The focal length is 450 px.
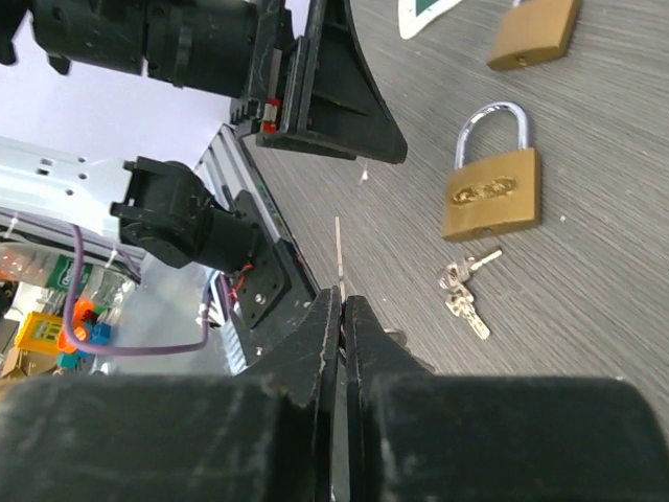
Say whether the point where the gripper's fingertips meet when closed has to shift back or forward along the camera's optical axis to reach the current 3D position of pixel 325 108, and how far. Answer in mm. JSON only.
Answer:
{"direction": "forward", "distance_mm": 106}

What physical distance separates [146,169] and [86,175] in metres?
0.050

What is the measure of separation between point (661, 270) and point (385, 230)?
0.659 feet

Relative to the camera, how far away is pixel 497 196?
0.927 ft

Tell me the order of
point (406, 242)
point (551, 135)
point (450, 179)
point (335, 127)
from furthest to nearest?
point (406, 242) → point (450, 179) → point (551, 135) → point (335, 127)

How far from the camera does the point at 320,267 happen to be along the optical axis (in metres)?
0.425

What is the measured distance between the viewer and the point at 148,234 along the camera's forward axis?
419 mm

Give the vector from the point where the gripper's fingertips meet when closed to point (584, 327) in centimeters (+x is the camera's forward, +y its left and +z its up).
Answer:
(8.4, -13.0, -2.3)

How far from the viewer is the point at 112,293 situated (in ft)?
2.699

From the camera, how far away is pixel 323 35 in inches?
9.69

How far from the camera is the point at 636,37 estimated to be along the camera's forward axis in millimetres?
265

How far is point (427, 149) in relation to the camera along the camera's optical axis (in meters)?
0.371

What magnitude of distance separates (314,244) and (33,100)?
0.478m

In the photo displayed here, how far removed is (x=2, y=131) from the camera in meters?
0.637

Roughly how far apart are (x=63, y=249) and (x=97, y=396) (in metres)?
0.837

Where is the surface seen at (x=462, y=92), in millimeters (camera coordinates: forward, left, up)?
(362, -104, 128)

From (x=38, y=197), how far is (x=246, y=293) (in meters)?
0.207

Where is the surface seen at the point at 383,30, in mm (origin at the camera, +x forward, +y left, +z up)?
(484, -53, 237)

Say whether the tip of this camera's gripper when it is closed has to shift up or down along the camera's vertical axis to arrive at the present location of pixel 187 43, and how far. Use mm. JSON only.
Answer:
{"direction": "up", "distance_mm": 130}

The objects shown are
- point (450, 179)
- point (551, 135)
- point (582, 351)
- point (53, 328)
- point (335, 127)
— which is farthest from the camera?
point (53, 328)

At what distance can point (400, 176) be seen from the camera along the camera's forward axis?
0.383m

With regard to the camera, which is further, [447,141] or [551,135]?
[447,141]

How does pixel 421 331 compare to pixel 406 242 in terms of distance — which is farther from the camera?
pixel 406 242

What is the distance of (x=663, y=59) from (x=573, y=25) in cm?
7.4

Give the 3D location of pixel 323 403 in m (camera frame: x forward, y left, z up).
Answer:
(0.068, 0.002, -0.023)

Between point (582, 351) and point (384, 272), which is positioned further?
point (384, 272)

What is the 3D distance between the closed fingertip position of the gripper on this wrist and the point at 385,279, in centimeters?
21.0
